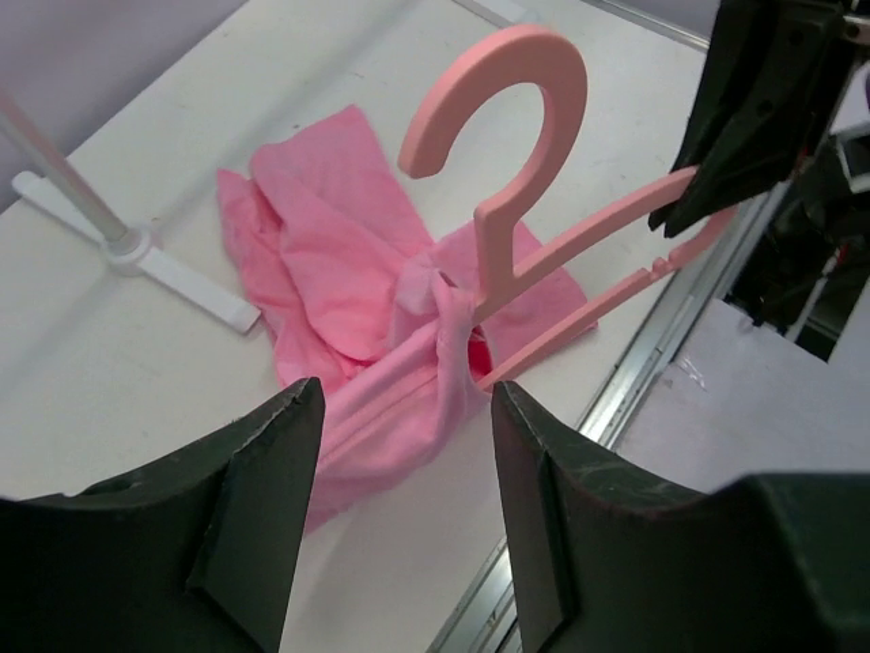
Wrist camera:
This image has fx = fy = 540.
**Toward the cloth seen at (367, 302) in the image: is the curved hook seen at (524, 53) moved up or down? Format: JSON**
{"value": "down"}

**would the curved hook seen at (524, 53) travel farther from the camera or closer to it on its way to the cloth seen at (367, 302)? Format: JSON**
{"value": "farther"}

**Going sideways, which direction moves the gripper toward the cloth seen at (367, 302): right or left? Format: JSON**
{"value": "left"}

**Across the image, toward the curved hook seen at (524, 53), which way does the cloth seen at (367, 302) need to go? Left or right? Format: JSON**
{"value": "right"}

